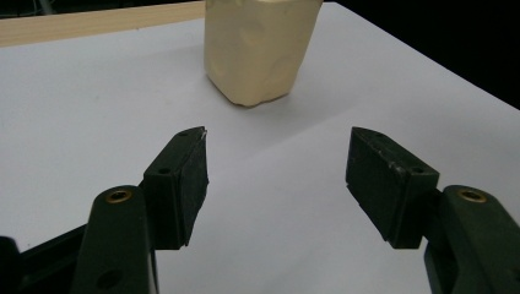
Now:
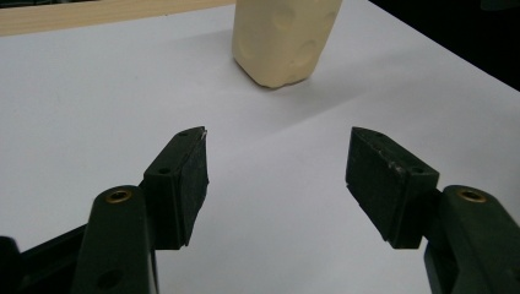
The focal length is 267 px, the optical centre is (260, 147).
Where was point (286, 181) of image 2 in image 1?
[259, 212]
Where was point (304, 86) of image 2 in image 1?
[283, 103]
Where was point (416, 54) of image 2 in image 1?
[401, 66]
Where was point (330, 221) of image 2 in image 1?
[308, 257]
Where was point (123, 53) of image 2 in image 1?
[85, 71]
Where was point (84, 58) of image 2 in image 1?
[39, 77]
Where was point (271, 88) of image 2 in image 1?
[246, 107]
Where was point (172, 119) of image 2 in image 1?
[133, 144]
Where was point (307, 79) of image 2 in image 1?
[285, 95]
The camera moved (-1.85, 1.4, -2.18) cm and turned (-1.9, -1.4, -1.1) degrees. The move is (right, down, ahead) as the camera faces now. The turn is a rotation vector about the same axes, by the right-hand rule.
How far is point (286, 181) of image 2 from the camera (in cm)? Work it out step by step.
In image 1: (259, 212)
Lens distortion: small
Without the rotation = (259, 212) rotated by (1.9, 1.4, 1.1) degrees = (264, 203)
Disparity in x = 264 − 286 = -22 px
Pixels from centre = 264 − 260 = 4 px
Depth = (focal length × move right − pixels from centre × move ahead) / disparity = (267 × (-1.85) − 4 × (-2.18)) / (-22) = (-493.95 − (-8.72)) / (-22) = -485.23 / (-22) = 22.1 cm
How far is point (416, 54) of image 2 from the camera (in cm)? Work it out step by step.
In image 1: (401, 66)
Lens distortion: small
Without the rotation = (401, 66) rotated by (1.9, 1.4, 1.1) degrees = (413, 58)
Disparity in y = 58 − 54 = 4 px, too small to triangulate
Depth by eye ≈ 41.9 cm
